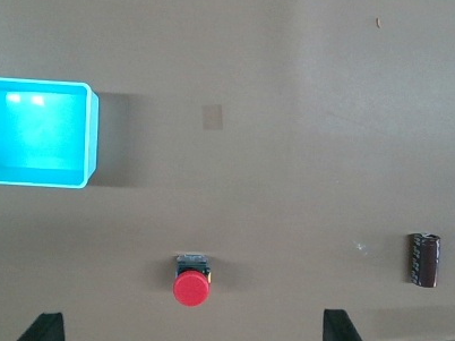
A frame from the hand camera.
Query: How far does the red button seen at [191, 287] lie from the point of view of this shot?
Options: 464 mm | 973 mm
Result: 464 mm
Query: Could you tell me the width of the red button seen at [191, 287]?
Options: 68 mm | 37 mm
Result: 37 mm
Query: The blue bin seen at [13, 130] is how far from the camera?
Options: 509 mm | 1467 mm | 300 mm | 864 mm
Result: 509 mm
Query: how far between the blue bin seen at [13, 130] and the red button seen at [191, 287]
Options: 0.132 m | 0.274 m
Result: 0.274 m
